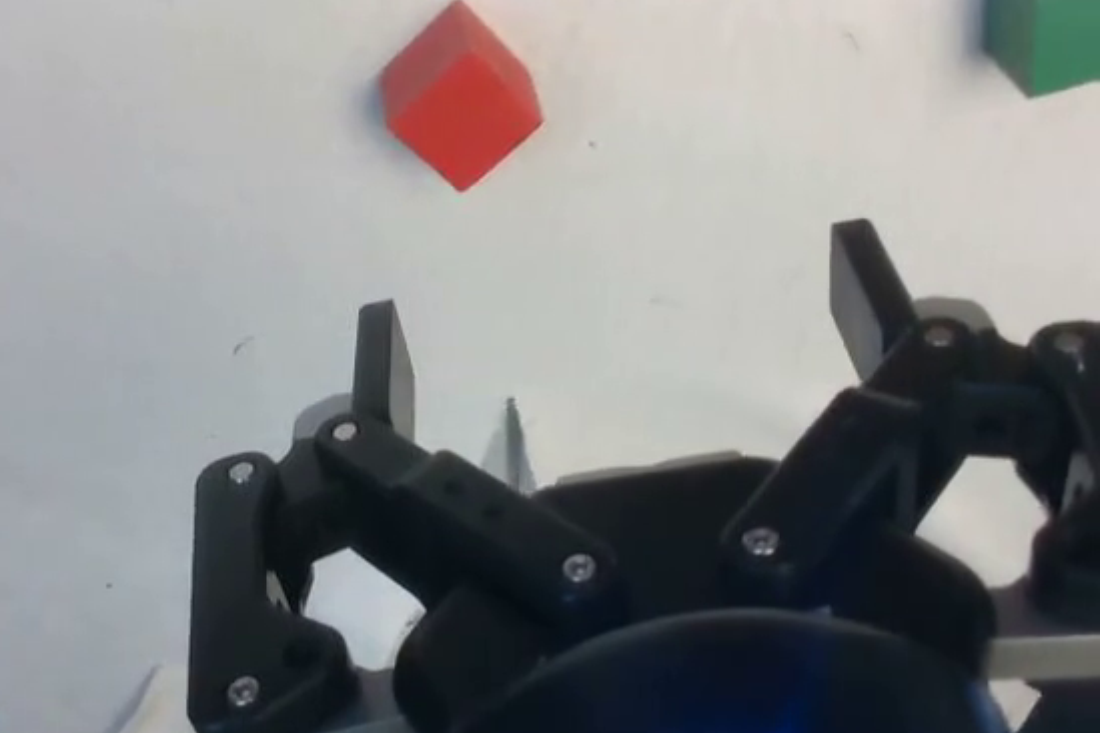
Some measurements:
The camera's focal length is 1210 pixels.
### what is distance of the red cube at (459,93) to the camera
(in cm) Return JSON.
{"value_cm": 51.2}

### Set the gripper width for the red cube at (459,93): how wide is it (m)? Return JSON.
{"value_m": 0.066}

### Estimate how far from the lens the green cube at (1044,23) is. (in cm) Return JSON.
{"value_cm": 51.6}

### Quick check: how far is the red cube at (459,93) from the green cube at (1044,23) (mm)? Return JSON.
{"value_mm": 248}

